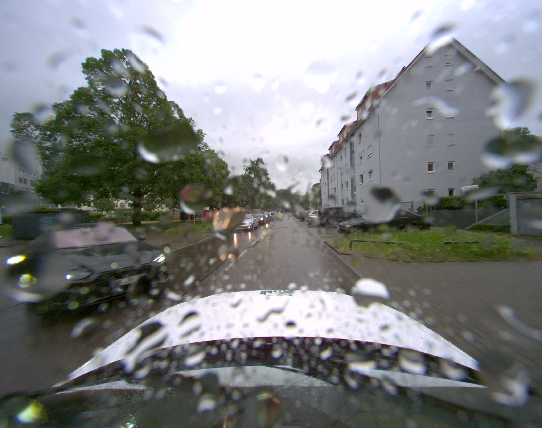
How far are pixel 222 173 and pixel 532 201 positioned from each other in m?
25.5

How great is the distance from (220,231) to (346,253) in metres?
12.9

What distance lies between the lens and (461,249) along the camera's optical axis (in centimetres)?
578

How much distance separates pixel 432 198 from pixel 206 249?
18.1m

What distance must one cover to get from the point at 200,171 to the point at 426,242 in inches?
695

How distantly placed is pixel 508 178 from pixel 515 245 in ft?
54.3

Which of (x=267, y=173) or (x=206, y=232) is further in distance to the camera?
(x=267, y=173)

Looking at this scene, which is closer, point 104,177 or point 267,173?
point 104,177

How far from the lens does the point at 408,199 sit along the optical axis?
20821 millimetres

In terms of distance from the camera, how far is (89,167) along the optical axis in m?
13.4

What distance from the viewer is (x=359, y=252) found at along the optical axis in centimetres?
647

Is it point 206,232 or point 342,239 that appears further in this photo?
point 206,232

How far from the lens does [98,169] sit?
15.1 m

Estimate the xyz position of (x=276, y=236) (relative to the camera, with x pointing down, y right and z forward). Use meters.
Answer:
(1.29, 0.35, 11.62)

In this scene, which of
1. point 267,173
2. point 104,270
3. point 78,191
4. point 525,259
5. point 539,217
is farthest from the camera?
point 267,173

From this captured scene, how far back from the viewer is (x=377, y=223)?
10.1m

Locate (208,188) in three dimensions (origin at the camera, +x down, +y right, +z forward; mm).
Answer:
(-2355, -5871, 19482)

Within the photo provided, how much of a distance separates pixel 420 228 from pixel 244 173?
3382 centimetres

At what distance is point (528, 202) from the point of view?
8.40 m

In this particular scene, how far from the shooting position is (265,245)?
29.2ft

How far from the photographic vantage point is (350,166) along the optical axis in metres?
31.0

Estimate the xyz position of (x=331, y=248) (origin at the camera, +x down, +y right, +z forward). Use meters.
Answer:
(1.29, 2.29, 7.65)

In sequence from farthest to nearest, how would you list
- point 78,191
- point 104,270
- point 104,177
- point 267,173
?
point 267,173 > point 104,177 > point 78,191 > point 104,270
